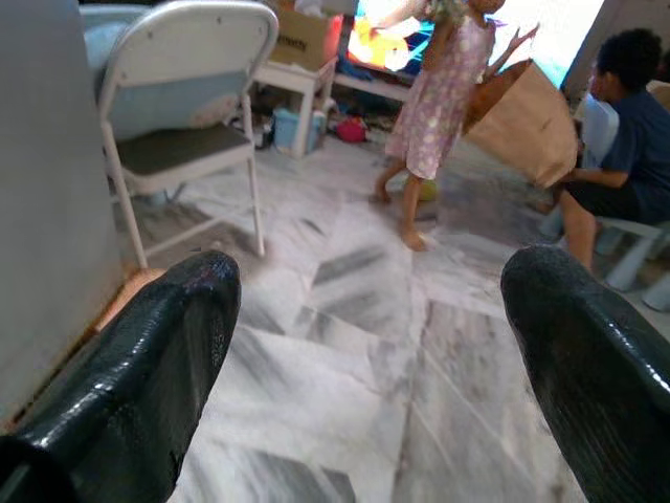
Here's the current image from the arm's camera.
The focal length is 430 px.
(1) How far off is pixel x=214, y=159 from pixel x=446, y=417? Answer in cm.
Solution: 85.7
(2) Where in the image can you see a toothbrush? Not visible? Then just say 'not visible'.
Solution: not visible
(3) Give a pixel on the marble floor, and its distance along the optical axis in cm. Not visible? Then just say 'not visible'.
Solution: x=356, y=345, 116.3cm
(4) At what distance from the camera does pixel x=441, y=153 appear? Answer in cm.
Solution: 150.5
